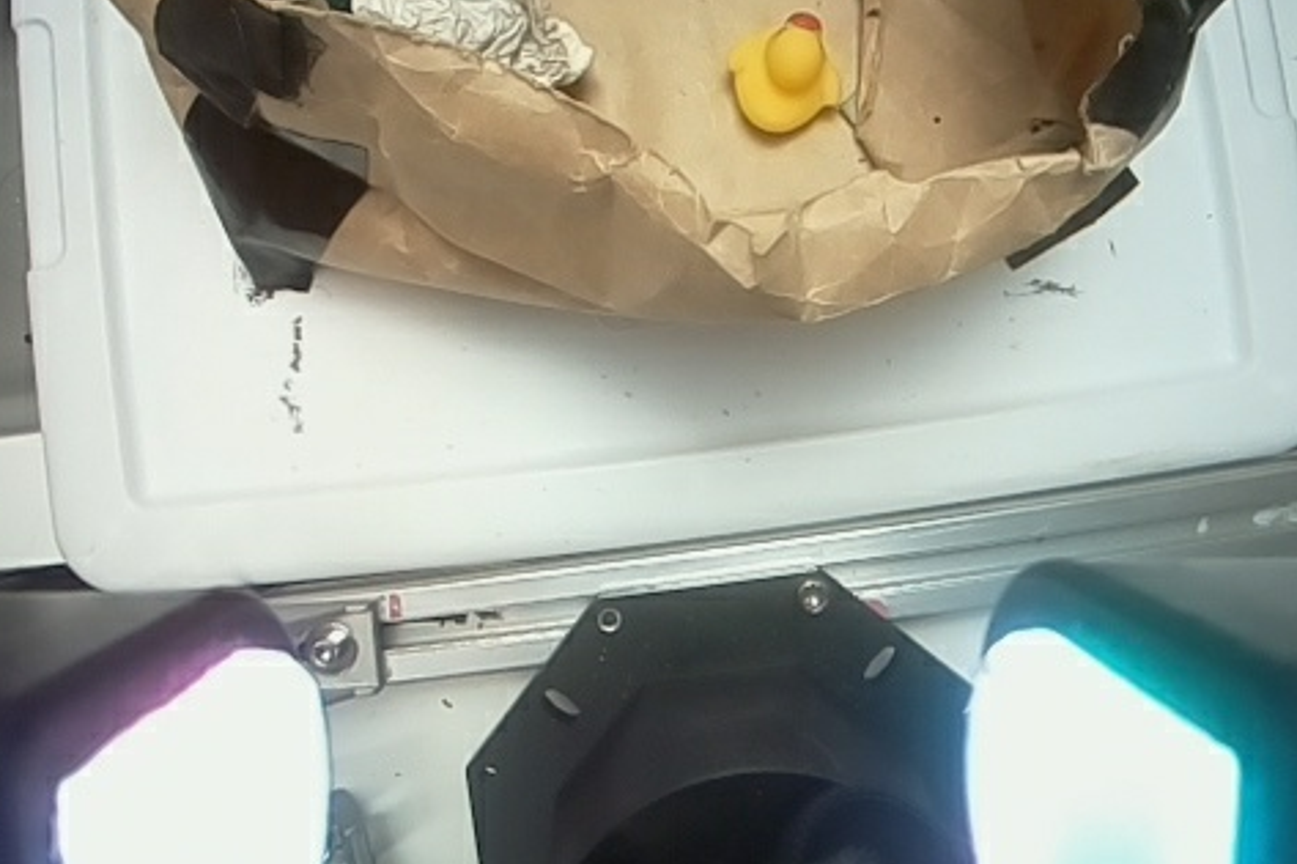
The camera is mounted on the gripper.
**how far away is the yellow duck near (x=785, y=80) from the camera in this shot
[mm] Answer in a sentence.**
The distance from the camera to the yellow duck near (x=785, y=80) is 269 mm.

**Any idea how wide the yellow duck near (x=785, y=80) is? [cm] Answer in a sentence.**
The real-world width of the yellow duck near (x=785, y=80) is close to 2.9 cm.

